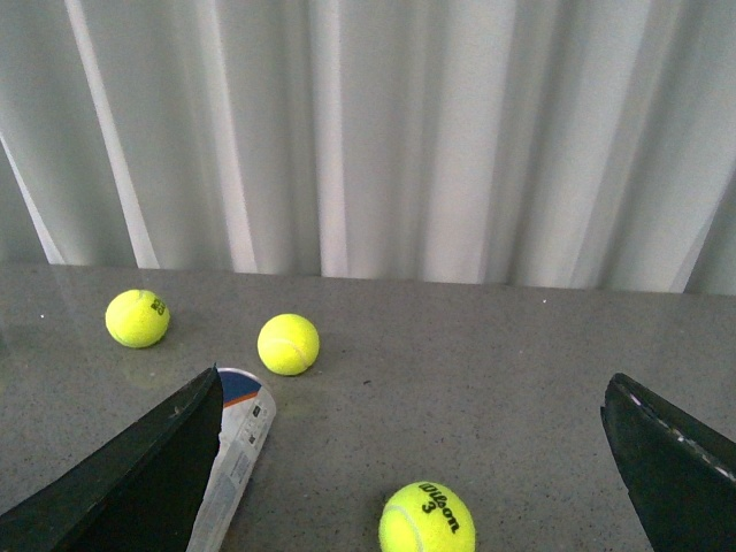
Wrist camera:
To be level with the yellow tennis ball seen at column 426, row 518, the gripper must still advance eleven centimetres.
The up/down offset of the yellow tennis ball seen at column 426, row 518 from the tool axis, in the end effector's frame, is twenty-one centimetres down.
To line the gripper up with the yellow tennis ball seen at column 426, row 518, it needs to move three centimetres right.
